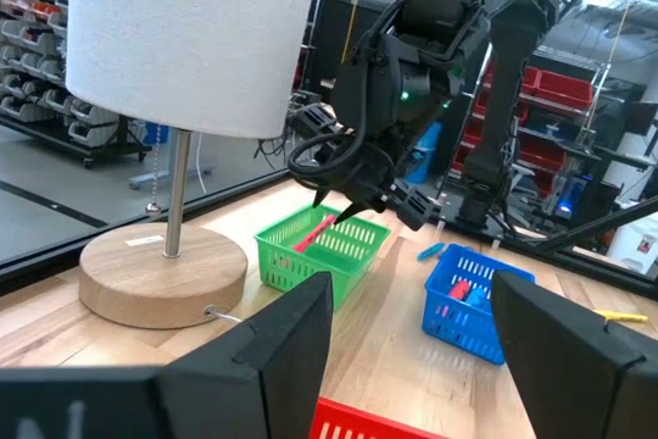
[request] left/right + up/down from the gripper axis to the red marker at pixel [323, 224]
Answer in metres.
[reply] 0.084 m left / 0.119 m down
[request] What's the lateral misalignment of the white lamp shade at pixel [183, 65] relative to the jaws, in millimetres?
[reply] 142 mm left
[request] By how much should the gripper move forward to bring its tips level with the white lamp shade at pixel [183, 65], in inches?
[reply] 7.3 in
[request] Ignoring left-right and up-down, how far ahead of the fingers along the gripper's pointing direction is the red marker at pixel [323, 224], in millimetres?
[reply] 380 mm
